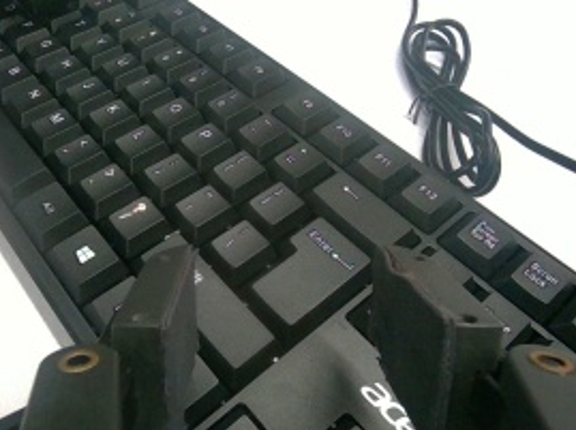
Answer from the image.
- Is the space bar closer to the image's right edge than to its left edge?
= no
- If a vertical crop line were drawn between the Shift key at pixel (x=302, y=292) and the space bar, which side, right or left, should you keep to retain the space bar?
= left
